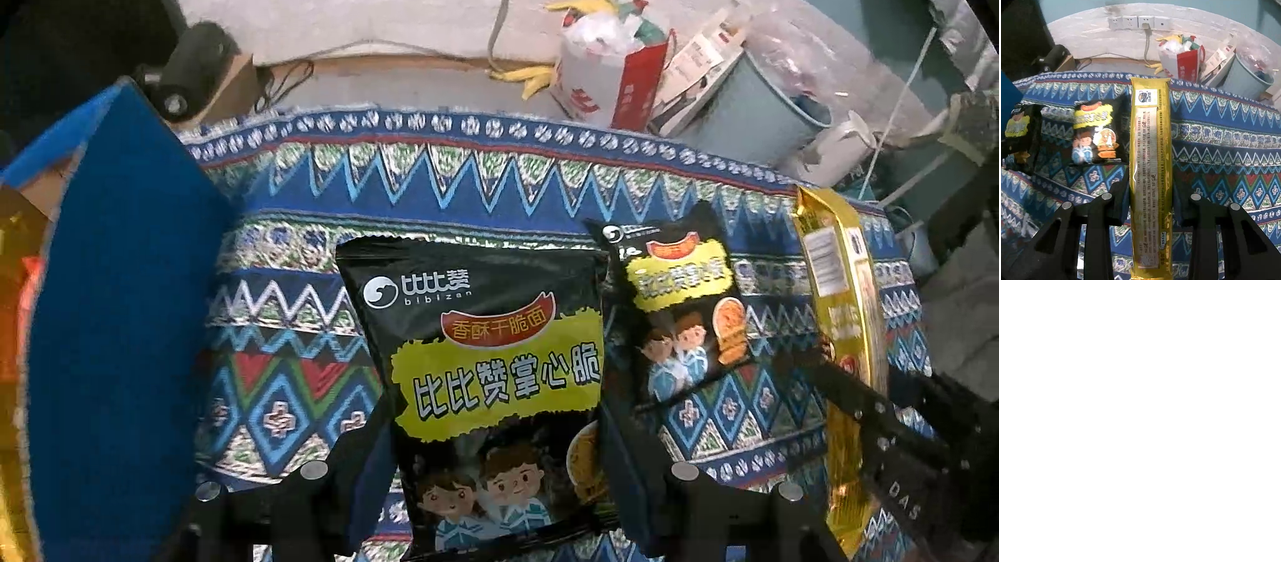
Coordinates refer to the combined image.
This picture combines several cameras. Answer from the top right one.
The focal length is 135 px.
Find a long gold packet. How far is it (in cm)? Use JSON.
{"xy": [1150, 150], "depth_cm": 9.8}
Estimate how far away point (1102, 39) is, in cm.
62.5
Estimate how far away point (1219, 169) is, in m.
0.172
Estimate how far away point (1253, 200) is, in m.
0.144
